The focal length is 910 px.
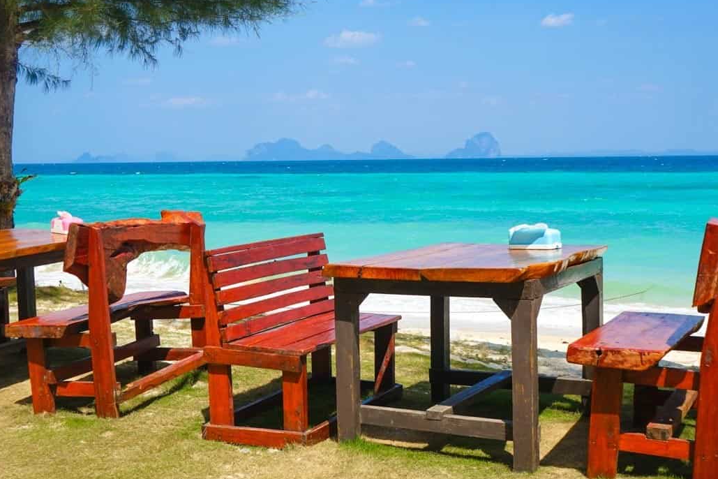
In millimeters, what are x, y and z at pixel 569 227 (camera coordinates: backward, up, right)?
(-23906, 324, 5578)

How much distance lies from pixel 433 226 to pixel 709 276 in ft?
74.0

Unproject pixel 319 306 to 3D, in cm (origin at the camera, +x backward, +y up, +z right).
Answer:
(-429, -32, -18)

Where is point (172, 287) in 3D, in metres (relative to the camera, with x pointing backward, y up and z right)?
(-11.37, -0.60, -2.33)

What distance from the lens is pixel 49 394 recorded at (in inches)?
159

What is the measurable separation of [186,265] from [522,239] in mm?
10426

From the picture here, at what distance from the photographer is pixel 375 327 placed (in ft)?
12.6

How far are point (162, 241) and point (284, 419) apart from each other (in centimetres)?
97

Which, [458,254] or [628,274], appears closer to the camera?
[458,254]

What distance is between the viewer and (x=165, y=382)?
455 cm

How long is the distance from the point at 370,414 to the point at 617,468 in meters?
0.91

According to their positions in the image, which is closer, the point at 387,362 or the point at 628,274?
the point at 387,362

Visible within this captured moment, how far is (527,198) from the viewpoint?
35132 millimetres

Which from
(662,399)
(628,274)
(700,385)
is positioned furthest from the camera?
(628,274)

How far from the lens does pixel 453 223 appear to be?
2623cm

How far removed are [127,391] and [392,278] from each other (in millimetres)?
1446

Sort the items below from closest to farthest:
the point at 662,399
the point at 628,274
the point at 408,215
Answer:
the point at 662,399 → the point at 628,274 → the point at 408,215

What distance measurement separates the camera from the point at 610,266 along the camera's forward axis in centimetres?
1518

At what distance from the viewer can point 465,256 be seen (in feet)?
11.5

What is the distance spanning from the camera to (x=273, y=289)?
157 inches

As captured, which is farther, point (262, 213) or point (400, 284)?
point (262, 213)

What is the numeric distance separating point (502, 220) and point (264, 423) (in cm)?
2370

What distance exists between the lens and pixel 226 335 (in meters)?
3.55
